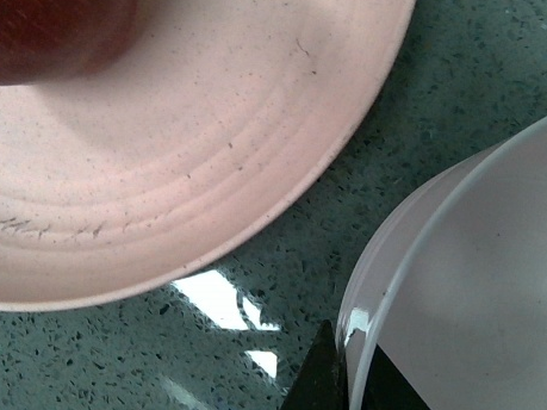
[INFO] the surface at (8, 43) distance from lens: 0.11 meters
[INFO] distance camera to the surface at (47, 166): 0.16 meters
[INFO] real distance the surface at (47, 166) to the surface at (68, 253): 0.03 meters
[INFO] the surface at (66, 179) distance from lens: 0.16 meters
